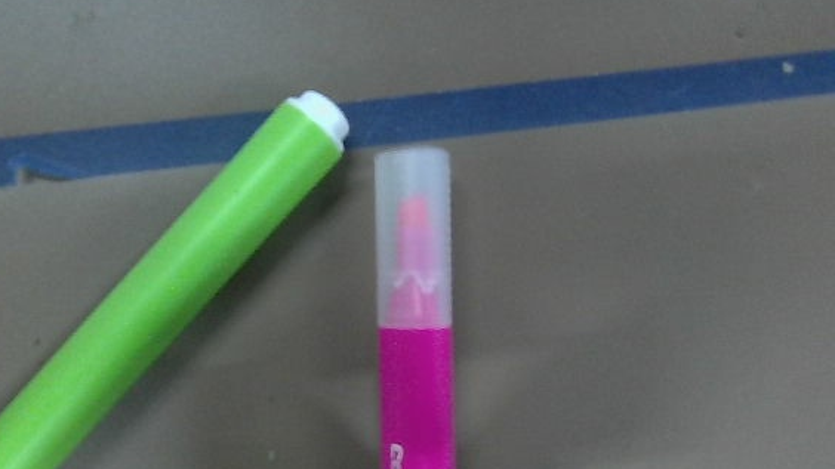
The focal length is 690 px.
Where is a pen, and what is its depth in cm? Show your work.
Pixel: (412, 176)
Edge pixels: (381, 395), (452, 394)
Size in pixels = √((452 − 381)² + (395 − 394)²) = 71 px
Real size ≈ 1.3 cm
Depth = focal length × real size ÷ size in pixels = 690 × 1.3 ÷ 71 = 12.6 cm
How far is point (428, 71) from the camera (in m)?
0.150
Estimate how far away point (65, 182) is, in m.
0.145
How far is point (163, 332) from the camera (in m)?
0.136
